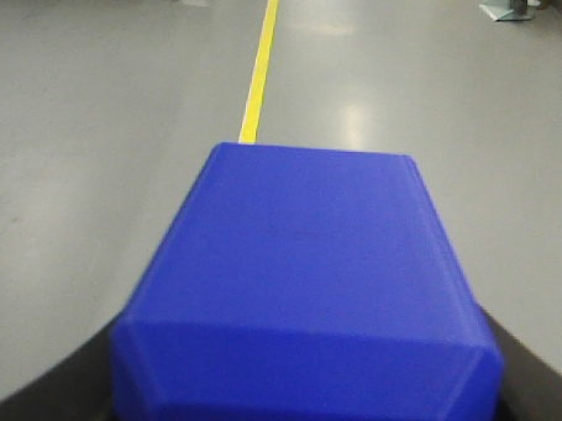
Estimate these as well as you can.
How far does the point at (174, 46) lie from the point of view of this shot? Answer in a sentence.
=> I'd say 2.67 meters.
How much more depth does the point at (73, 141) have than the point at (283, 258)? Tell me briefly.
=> Looks like 1.91 meters.
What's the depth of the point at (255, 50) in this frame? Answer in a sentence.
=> I'd estimate 2.70 meters.
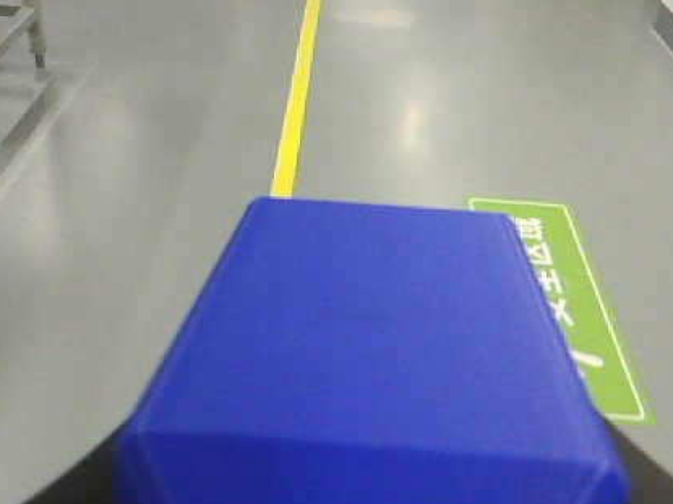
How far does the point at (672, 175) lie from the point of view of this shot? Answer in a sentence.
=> I'd say 2.29 meters.
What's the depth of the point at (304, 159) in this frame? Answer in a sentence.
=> I'd estimate 2.22 meters.
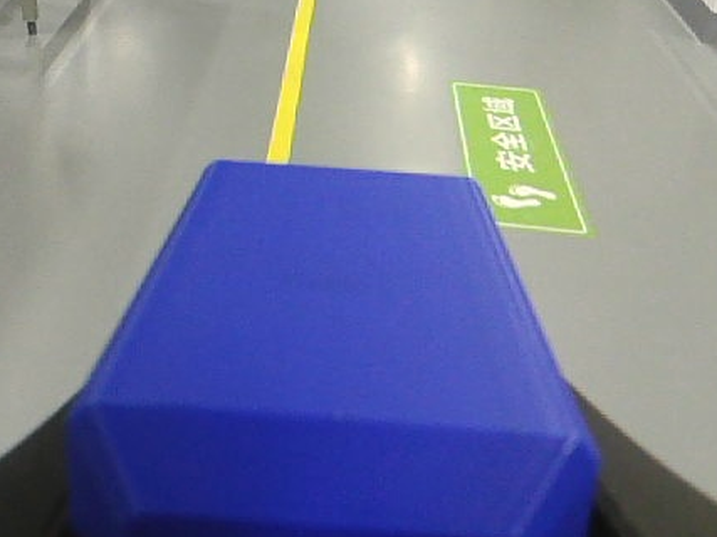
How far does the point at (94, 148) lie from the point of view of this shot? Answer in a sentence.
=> I'd say 2.01 meters.
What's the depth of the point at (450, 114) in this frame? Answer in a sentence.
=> I'd estimate 2.37 meters.
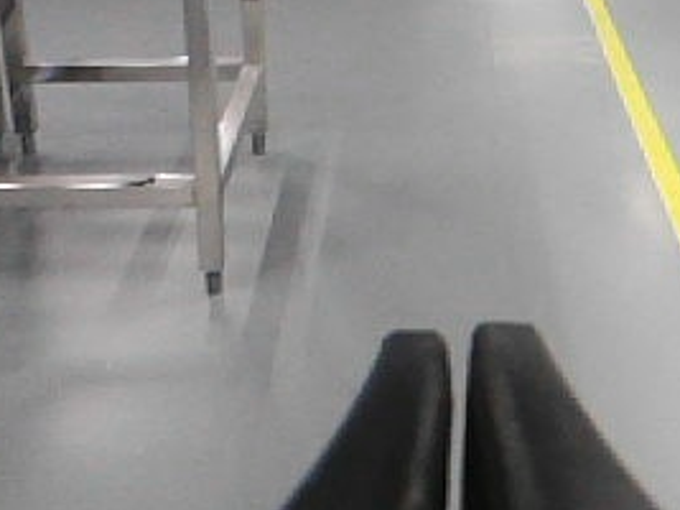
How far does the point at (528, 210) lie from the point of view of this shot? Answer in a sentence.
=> I'd say 2.30 meters.
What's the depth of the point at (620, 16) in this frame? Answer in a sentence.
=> I'd estimate 3.32 meters.
